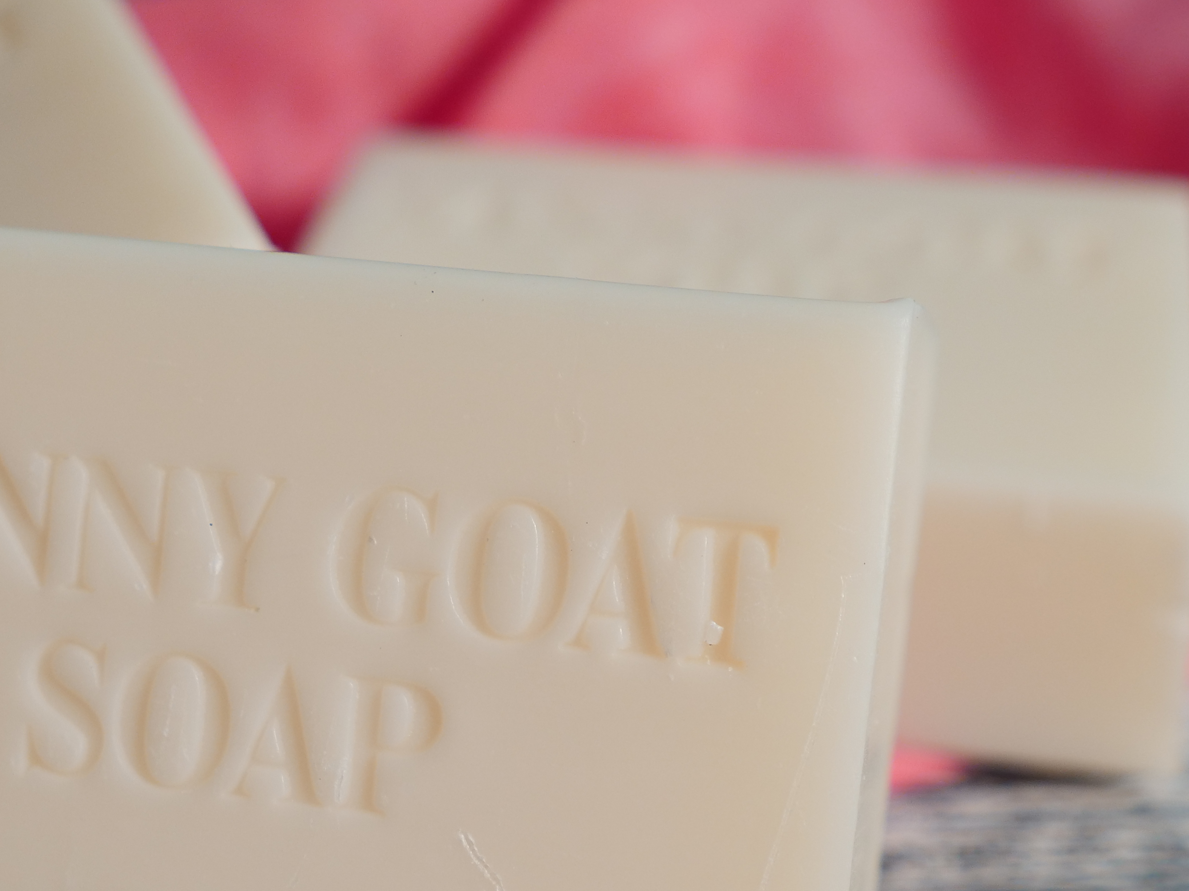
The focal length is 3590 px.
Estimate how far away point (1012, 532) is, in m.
0.285
